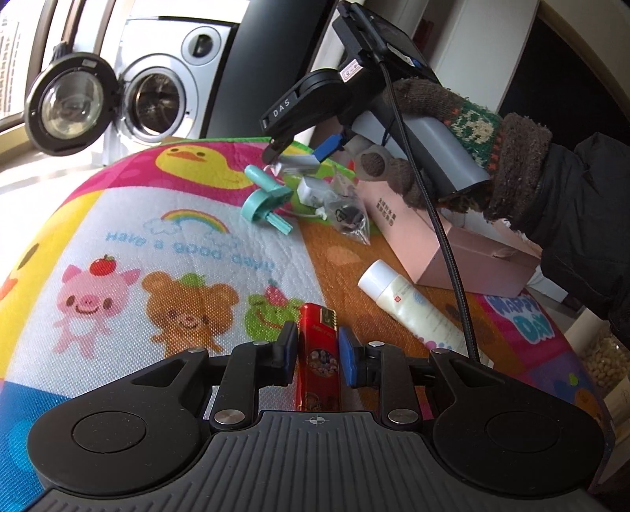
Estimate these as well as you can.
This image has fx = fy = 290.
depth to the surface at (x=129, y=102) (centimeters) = 107
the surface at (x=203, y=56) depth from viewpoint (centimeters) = 96
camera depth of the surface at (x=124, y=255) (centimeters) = 16
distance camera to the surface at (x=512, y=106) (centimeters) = 134
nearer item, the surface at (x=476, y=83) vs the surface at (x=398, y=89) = surface at (x=398, y=89)
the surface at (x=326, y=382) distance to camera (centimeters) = 13
